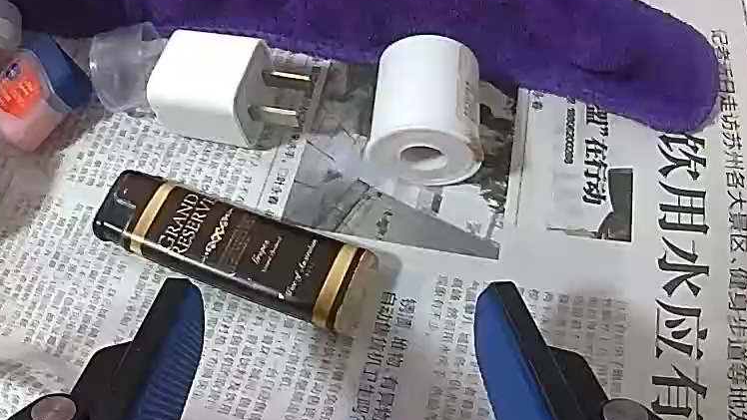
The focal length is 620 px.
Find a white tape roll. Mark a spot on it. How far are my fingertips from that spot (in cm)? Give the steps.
Where the fingertips would meet: pixel (345, 307), depth ≈ 12.9 cm
White tape roll: pixel (424, 140), depth ≈ 15.3 cm
Forward = object depth - fingertip depth = 15.3 - 12.9 = 2.4 cm
Right of the fingertips ≈ 2.0 cm
Down from the fingertips ≈ -3.6 cm
Straight-line distance = sqrt(forward^2 + right^2 + down^2) = sqrt(2.4^2 + 2.0^2 + (-3.6)^2) = 4.8 cm
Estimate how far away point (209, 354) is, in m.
0.150
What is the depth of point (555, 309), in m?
0.145
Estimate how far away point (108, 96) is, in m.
0.182
